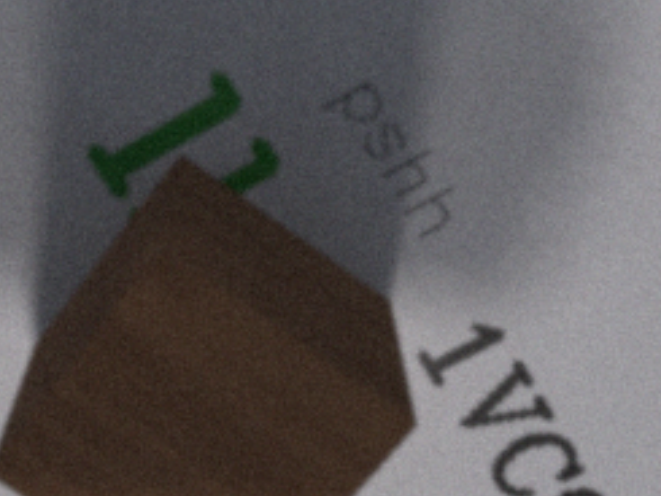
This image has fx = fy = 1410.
farther one between the cube located at [211, 389] and the surface at [387, 187] - The surface at [387, 187].
farther one between the surface at [217, 281] and the surface at [468, 22] - The surface at [468, 22].
the surface at [125, 311] distance to camera - 0.167 metres.
Euclidean the cube located at [211, 389]–the surface at [468, 22] - 0.063 metres.
